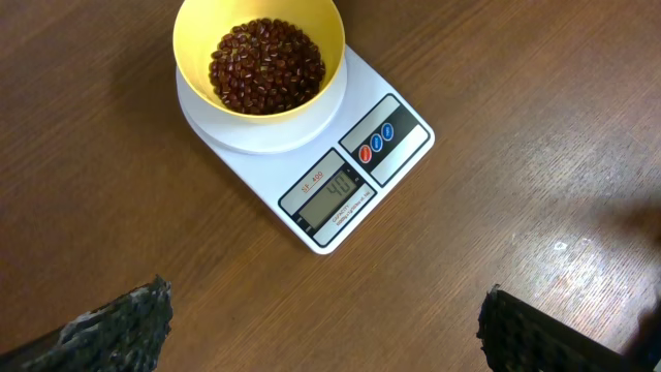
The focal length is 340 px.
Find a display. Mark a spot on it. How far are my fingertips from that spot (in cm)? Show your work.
Where the fingertips would meet: pixel (327, 305), depth ≈ 9.5 cm
Display: pixel (338, 189), depth ≈ 28.7 cm
Ahead = object depth − fingertip depth = 28.7 − 9.5 = 19.2 cm
Right of the fingertips ≈ 0.7 cm
Down from the fingertips ≈ -3.1 cm
Total distance = √(ahead² + right² + down²) = √(19.2² + 0.7² + (-3.1)²) = 19.5 cm
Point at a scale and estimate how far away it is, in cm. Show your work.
Location: (322, 163)
Edge pixels: (239, 176), (358, 57)
Size in pixels = √((358 − 239)² + (176 − 57)²) = 168 px
Physical size ≈ 15.0 cm
Depth = focal length × physical size ÷ size in pixels = 340 × 15.0 ÷ 168 = 30.4 cm
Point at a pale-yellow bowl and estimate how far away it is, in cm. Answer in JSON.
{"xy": [208, 17], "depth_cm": 25.4}
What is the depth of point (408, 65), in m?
0.332
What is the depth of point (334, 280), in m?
0.292
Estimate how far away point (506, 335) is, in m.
0.087
